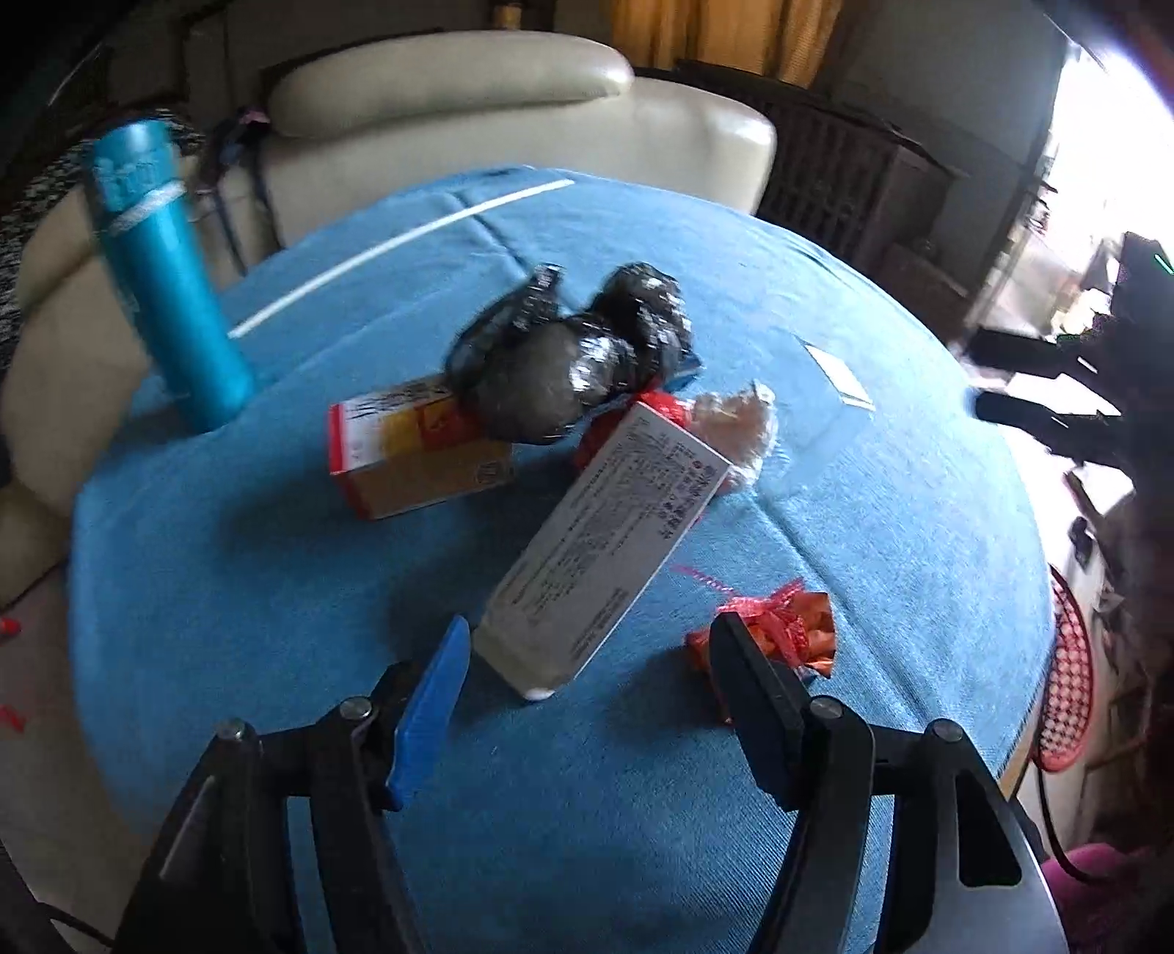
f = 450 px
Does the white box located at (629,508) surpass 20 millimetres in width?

Yes

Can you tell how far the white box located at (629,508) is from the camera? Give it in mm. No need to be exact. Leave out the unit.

158

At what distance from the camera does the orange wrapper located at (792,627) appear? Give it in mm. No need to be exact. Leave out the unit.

165

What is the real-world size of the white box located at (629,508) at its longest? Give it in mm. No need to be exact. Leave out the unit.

114

